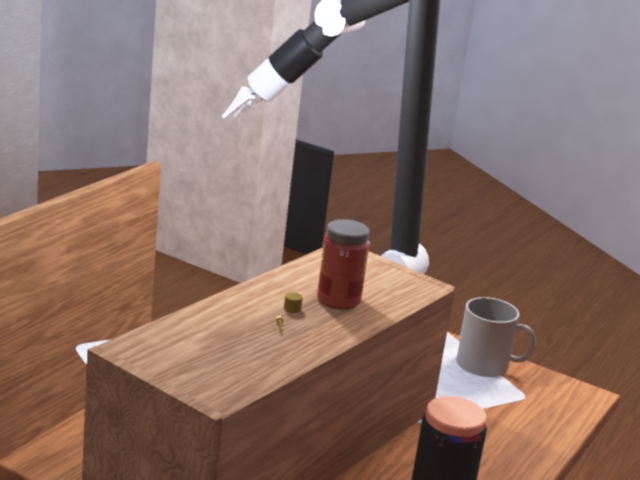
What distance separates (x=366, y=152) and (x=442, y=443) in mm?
3969

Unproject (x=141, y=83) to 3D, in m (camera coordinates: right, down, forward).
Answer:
(-0.733, -0.642, 4.823)

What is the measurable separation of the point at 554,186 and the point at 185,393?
12.361ft

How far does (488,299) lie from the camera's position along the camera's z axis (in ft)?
6.507

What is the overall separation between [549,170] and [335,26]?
3.111 meters

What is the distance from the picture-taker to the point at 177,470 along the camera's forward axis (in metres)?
1.415

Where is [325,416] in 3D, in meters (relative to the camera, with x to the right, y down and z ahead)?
(0.007, 0.233, 1.551)

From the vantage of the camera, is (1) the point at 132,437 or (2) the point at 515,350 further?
(2) the point at 515,350

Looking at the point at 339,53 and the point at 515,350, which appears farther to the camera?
the point at 339,53

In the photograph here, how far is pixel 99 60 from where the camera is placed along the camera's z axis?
470.3 cm

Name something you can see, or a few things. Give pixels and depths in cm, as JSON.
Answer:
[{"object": "mug", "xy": [490, 337], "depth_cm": 191.6}, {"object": "jar", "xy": [450, 440], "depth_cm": 153.7}]

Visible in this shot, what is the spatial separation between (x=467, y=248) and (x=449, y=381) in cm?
268.5

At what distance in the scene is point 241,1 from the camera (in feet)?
12.187

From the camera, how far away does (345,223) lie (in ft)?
5.345

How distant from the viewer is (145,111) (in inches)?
192.22

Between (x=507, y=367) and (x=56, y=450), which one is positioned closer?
(x=56, y=450)

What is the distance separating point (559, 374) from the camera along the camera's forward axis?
1983 mm

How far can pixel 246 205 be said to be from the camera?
155.30 inches
